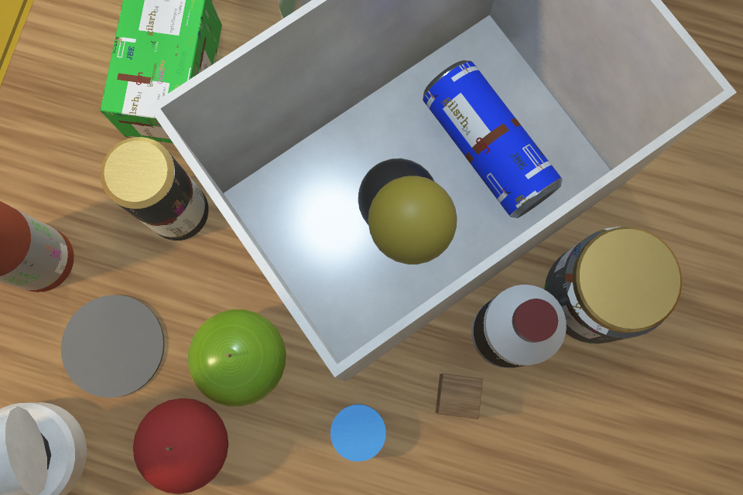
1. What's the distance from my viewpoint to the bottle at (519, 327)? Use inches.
22.3
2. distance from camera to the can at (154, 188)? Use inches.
22.7
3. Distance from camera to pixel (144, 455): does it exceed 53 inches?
nope
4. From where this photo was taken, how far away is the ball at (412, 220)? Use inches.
22.9
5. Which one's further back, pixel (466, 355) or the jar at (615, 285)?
pixel (466, 355)
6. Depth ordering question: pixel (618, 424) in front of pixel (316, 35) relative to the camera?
nope
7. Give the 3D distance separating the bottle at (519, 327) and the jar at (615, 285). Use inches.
3.4
